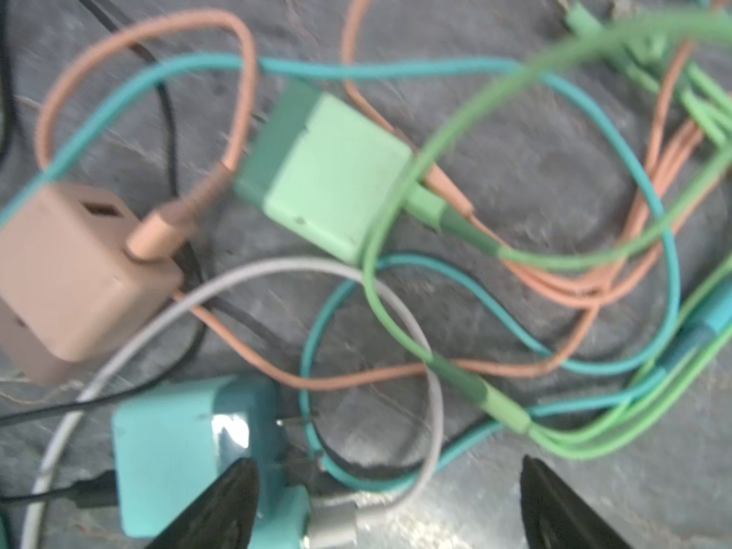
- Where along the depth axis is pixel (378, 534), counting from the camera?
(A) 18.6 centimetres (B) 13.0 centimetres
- B
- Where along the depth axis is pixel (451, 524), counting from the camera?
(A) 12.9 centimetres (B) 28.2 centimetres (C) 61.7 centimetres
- A
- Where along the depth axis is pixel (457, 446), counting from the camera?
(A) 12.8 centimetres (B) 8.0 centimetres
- A
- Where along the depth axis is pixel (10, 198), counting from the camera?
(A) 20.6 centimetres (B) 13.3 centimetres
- B
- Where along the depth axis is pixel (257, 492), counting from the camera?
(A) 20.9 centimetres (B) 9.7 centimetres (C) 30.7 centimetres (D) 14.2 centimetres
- B
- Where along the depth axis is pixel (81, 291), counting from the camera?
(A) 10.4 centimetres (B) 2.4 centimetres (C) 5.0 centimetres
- A
